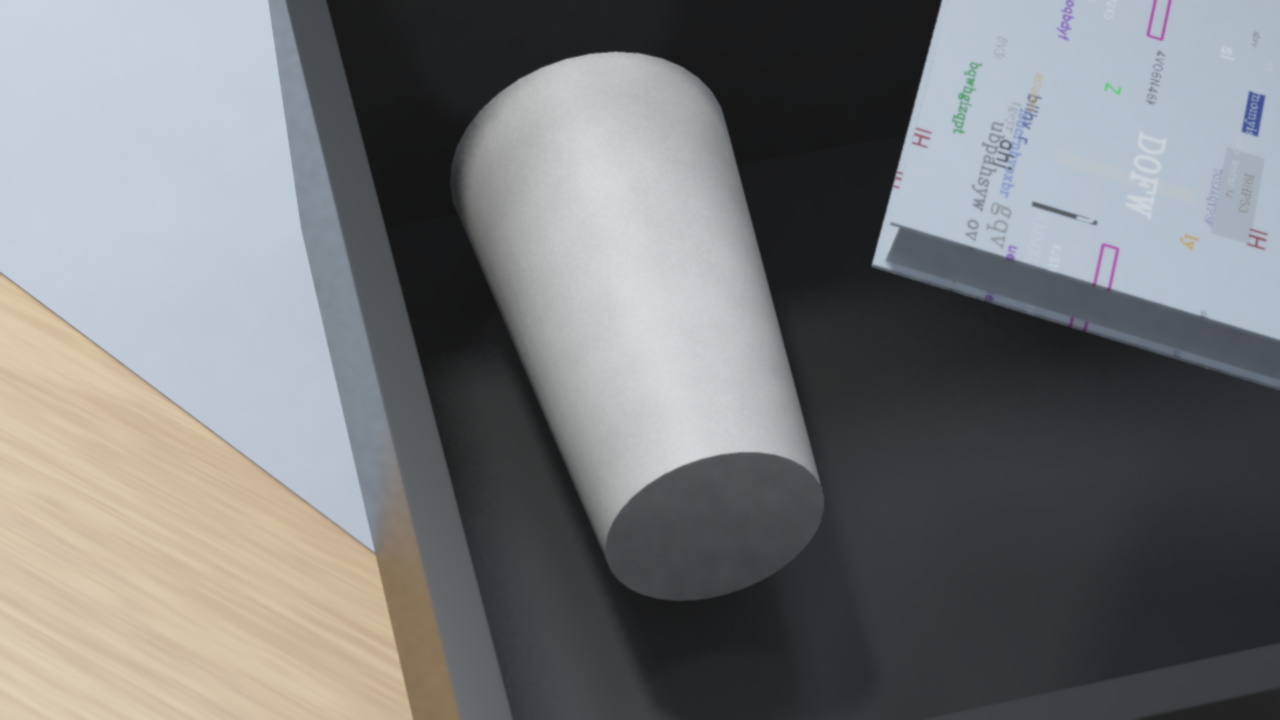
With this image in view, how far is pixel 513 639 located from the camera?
54.7cm

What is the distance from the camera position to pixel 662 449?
511 mm

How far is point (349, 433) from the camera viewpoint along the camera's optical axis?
58.1 centimetres

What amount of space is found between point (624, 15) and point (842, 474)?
119mm

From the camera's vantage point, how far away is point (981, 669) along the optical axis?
54.1cm

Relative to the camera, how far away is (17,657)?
1.803 feet

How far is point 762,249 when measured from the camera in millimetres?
625

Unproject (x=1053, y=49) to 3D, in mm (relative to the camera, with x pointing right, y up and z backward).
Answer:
(78, 59, -488)

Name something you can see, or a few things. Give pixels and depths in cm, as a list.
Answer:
- cup (643, 318): 52.9 cm

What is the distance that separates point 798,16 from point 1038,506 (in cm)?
13.2

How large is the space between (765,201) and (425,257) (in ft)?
0.278

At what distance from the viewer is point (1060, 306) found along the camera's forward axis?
47.7 cm

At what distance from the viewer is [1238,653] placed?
40.0 cm

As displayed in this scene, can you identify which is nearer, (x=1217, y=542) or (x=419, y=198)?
(x=1217, y=542)

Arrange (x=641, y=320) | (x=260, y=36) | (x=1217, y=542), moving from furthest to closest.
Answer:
(x=260, y=36) > (x=1217, y=542) > (x=641, y=320)

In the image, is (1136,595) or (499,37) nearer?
(1136,595)

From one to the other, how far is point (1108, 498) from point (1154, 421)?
0.026m

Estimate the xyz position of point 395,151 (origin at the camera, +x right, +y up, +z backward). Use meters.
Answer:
(-0.058, 0.050, -0.614)
